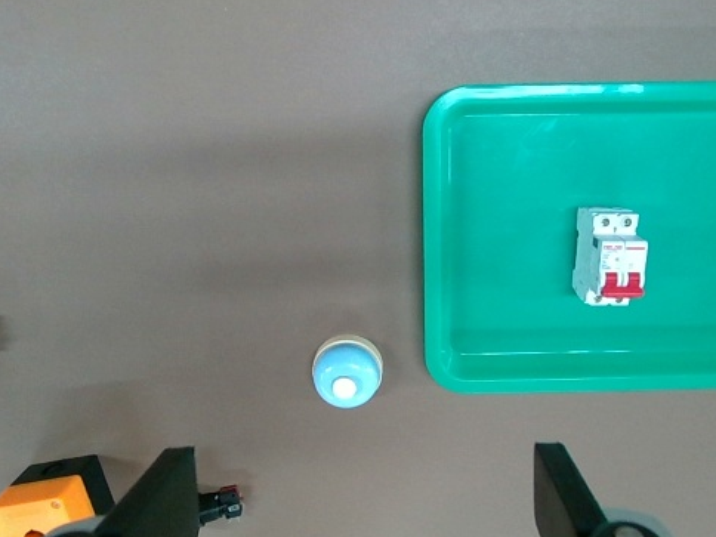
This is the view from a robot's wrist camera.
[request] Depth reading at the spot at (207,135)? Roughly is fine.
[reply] 48 centimetres
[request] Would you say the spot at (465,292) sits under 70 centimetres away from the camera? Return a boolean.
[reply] true
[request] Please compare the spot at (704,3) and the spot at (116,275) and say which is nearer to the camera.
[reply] the spot at (704,3)
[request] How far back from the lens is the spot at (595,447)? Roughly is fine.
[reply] 54 centimetres
